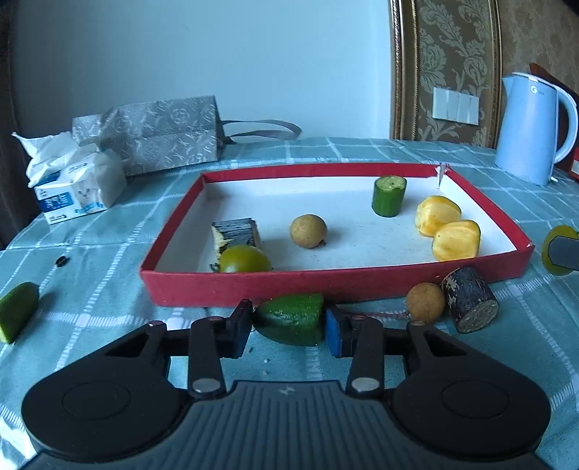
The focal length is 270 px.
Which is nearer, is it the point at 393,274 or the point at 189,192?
the point at 393,274

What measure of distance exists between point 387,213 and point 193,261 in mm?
193

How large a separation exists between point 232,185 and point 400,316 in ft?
0.78

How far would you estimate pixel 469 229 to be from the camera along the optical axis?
16.9cm

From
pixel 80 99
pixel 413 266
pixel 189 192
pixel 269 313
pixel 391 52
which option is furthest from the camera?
pixel 80 99

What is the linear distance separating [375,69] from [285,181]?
54.0 centimetres

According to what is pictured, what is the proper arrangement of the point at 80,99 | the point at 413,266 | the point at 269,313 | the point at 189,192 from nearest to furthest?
the point at 269,313
the point at 413,266
the point at 189,192
the point at 80,99

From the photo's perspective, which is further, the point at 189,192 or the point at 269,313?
the point at 189,192

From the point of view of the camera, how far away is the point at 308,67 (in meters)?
0.60

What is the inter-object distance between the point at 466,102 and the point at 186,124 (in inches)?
28.82

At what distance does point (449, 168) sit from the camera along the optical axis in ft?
0.97

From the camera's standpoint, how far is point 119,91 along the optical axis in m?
0.58

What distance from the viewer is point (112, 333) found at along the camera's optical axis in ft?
0.50

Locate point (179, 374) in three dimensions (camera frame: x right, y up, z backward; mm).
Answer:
(-60, -74, -129)

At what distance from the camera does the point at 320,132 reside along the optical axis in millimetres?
698

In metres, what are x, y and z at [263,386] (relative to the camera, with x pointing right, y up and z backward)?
(-0.006, -0.037, -0.061)

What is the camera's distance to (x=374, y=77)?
2.007 ft

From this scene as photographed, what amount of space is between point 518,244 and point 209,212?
1.034 ft

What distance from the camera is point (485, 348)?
0.426ft

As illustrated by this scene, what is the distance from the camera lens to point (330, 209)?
0.918 feet

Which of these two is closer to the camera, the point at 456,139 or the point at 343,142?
the point at 343,142

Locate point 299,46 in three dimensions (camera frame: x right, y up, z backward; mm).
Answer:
(34, 502, -564)

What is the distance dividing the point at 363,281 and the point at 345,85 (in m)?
0.65
